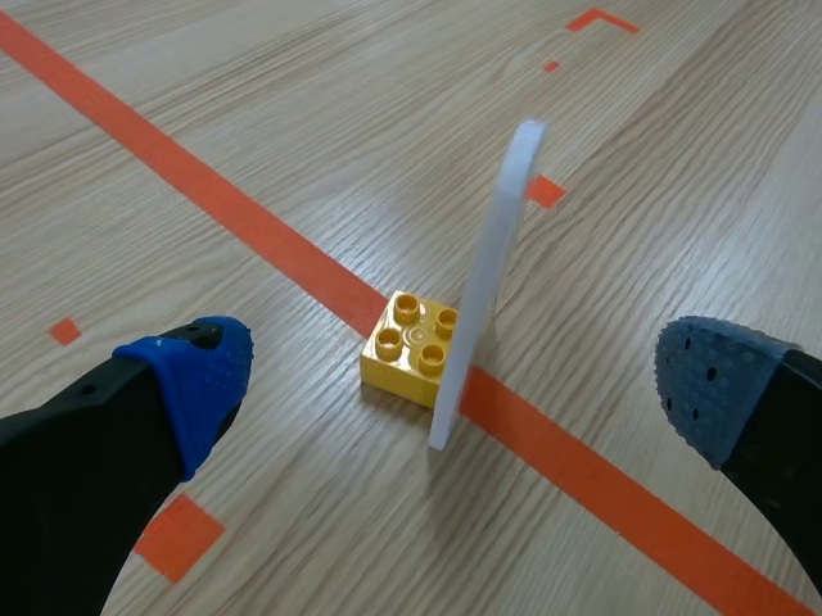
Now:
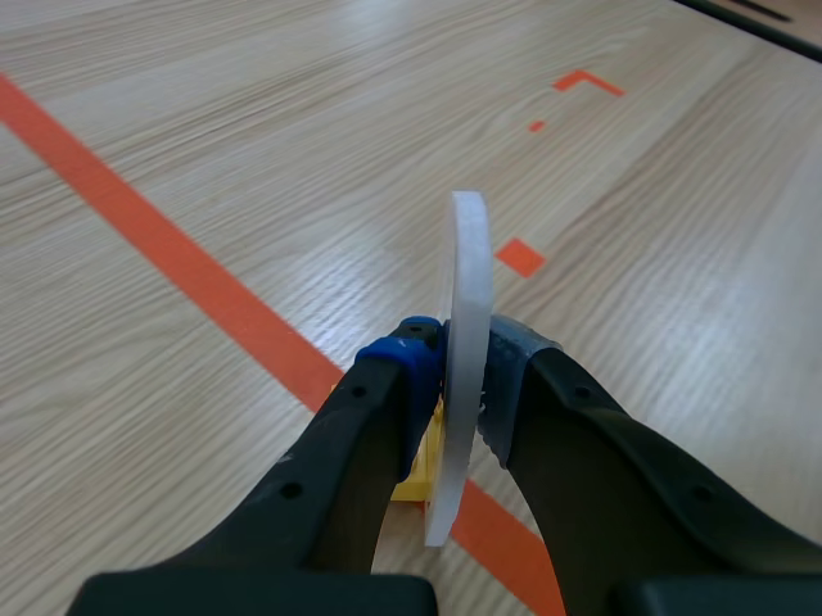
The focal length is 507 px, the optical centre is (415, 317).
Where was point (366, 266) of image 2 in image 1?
[397, 202]
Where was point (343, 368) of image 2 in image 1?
[382, 293]
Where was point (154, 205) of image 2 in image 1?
[196, 155]
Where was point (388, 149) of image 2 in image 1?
[410, 94]
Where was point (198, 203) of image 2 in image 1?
[236, 151]
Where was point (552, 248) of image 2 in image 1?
[572, 180]
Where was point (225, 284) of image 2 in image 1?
[268, 223]
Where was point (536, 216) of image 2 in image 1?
[555, 151]
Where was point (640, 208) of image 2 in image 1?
[657, 140]
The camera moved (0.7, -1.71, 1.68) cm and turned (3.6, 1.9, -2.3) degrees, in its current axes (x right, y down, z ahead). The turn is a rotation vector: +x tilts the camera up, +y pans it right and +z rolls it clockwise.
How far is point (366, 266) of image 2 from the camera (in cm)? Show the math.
Same point in image 1: (397, 202)
Lens distortion: small
Corrected for the turn = (397, 202) rotated by (-3.6, -1.9, 2.3) degrees = (384, 234)
Disparity in y = 234 − 266 = -32 px
Pixels from centre = 234 − 317 = -83 px
Depth = (focal length × move down − pixels from centre × move ahead) ÷ disparity = (507 × (-1.71) − (-83) × 1.68) ÷ (-32) = (-866.97 − (-139.44)) ÷ (-32) = -727.53 ÷ (-32) = 22.7 cm
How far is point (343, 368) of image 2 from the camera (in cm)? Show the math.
Same point in image 1: (382, 293)
Lens distortion: small
Corrected for the turn = (382, 293) rotated by (-3.6, -1.9, 2.3) degrees = (365, 323)
Disparity in y = 323 − 368 = -45 px
Pixels from centre = 323 − 317 = 6 px
Depth = (focal length × move down − pixels from centre × move ahead) ÷ disparity = (507 × (-1.71) − 6 × 1.68) ÷ (-45) = (-866.97 − 10.08) ÷ (-45) = -877.05 ÷ (-45) = 19.5 cm
